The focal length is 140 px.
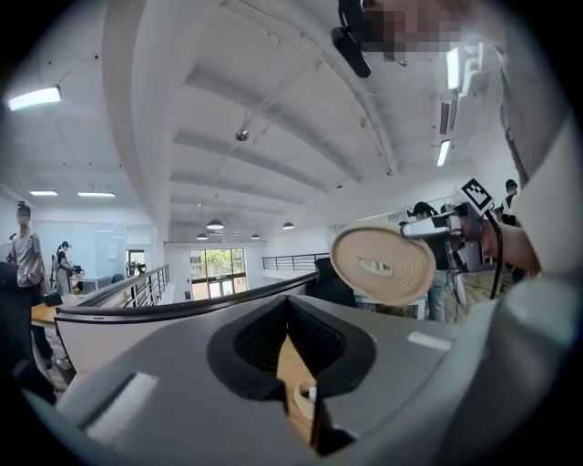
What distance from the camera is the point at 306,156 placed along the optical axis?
351.0 cm

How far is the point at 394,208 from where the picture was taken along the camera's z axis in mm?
4152

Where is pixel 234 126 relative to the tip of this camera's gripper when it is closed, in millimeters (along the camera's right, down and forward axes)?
(-1138, -2182, 2137)

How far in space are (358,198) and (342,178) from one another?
1.021 m

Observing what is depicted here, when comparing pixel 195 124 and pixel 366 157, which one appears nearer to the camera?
pixel 195 124

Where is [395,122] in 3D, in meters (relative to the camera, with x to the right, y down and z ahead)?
(2.207, -2.343, 2.019)

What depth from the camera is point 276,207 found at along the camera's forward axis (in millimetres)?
6808

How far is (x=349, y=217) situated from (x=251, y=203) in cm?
425.1

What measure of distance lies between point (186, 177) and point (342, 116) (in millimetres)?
4303

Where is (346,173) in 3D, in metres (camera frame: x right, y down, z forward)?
(1.756, -1.897, 4.002)

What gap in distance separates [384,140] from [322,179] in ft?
8.916

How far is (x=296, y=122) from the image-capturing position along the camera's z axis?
229.1 cm

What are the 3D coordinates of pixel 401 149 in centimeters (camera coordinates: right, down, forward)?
(304.9, -231.7, 287.6)

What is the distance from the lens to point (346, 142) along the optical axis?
290.3 cm

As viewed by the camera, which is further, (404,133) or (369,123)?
(404,133)

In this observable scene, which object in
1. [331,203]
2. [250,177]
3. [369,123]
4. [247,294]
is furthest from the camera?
[331,203]

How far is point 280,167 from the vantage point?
3.947 meters

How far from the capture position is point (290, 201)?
6.147m

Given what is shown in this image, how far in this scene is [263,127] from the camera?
2.377 meters

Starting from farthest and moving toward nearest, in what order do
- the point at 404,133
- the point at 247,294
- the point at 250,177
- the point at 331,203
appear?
the point at 331,203 > the point at 250,177 > the point at 404,133 > the point at 247,294

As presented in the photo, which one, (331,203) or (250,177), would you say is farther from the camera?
(331,203)

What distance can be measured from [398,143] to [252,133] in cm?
359.0

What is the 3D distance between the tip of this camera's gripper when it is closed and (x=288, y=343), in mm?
710

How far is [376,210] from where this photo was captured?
15.127ft

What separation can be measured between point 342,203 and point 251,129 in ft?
14.223

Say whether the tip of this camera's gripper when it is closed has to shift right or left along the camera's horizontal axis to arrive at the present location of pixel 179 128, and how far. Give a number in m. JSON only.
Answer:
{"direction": "left", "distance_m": 2.216}

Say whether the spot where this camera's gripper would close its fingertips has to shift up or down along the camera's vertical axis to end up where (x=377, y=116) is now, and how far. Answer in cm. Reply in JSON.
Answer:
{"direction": "up", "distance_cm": 214.7}
